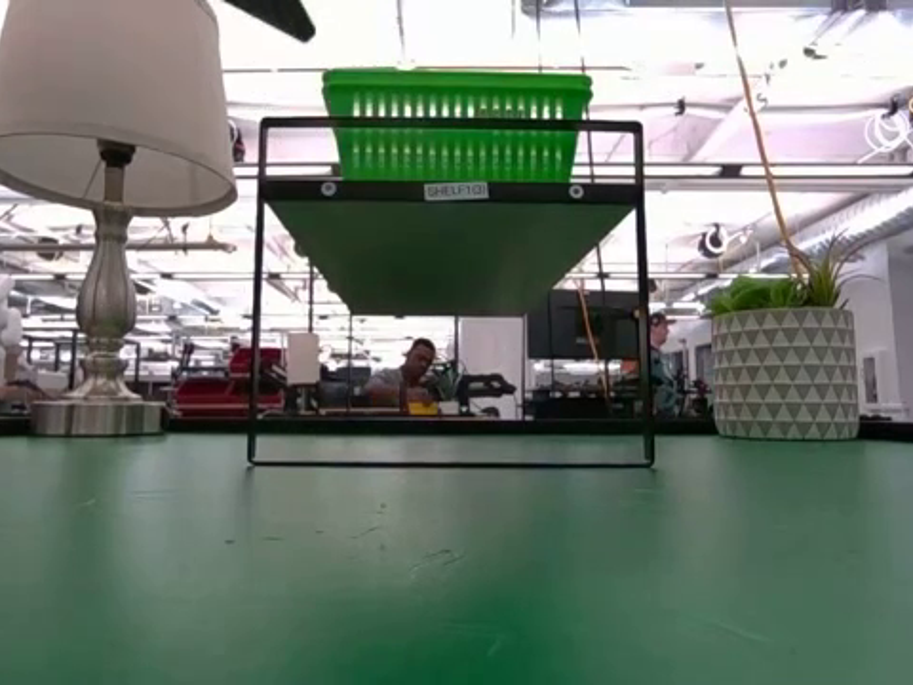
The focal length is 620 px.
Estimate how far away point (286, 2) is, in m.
0.36
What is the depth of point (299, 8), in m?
0.37
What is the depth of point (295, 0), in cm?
36.4
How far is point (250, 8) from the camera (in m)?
0.36
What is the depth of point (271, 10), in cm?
36.1
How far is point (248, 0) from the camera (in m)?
0.35
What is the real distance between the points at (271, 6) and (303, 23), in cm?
2.0
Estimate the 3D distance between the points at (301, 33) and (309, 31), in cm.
0.5
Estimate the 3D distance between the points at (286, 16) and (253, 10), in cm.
1.9
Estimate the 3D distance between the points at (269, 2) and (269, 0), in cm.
0.1
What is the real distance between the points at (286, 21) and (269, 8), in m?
0.01
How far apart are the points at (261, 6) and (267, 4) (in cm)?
0.3
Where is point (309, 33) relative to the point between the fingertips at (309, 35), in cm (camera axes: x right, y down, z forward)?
0.1, 0.2, -0.7
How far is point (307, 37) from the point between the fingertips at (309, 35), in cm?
0.8
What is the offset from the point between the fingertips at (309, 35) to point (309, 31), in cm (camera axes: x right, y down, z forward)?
0.2, 0.1, -0.8
